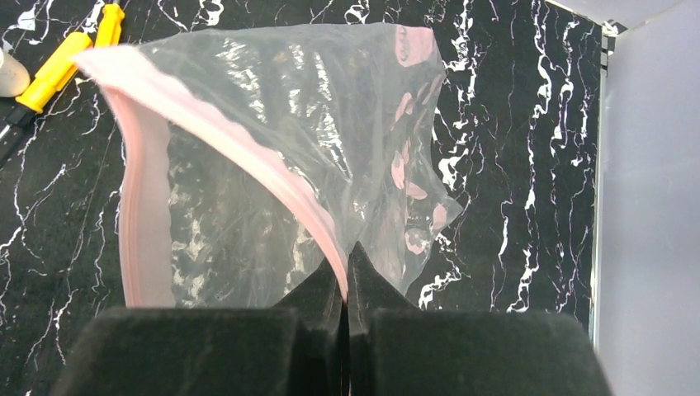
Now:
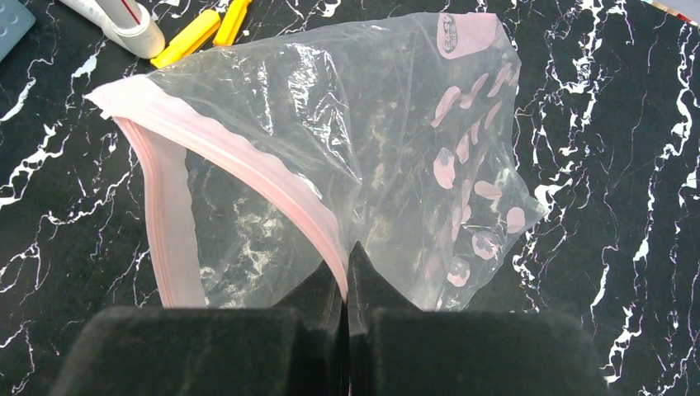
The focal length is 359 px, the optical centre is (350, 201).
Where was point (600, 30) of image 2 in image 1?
[470, 10]
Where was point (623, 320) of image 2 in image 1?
[524, 260]
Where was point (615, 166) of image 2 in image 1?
[500, 131]
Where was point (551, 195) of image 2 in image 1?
[453, 166]
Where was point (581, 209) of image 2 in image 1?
[479, 173]
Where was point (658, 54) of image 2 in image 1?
[518, 27]
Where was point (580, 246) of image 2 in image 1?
[483, 206]
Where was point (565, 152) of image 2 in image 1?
[458, 125]
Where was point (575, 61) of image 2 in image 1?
[454, 41]
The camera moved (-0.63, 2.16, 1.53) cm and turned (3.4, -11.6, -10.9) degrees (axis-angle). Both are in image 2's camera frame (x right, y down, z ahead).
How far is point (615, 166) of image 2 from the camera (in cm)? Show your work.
Match in image 1: (500, 131)
Lens distortion: small
Corrected for the turn = (500, 131) rotated by (-3.4, 11.6, 10.9) degrees = (603, 186)
Shift in y = 186 − 166 = 20 px
Pixels from centre = 186 − 201 = -15 px
Depth = (focal length × move down − pixels from centre × move ahead) ÷ shift = (359 × 2.16 − (-15) × 1.53) ÷ 20 = (775.44 − (-22.95)) ÷ 20 = 798.39 ÷ 20 = 39.9 cm
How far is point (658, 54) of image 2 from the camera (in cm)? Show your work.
Match in image 1: (518, 27)
Lens distortion: small
Corrected for the turn = (518, 27) rotated by (-3.4, 11.6, 10.9) degrees = (644, 77)
Shift in y = 77 − 54 = 23 px
Pixels from centre = 77 − 201 = -124 px
Depth = (focal length × move down − pixels from centre × move ahead) ÷ shift = (359 × 2.16 − (-124) × 1.53) ÷ 23 = (775.44 − (-189.72)) ÷ 23 = 965.16 ÷ 23 = 42.0 cm
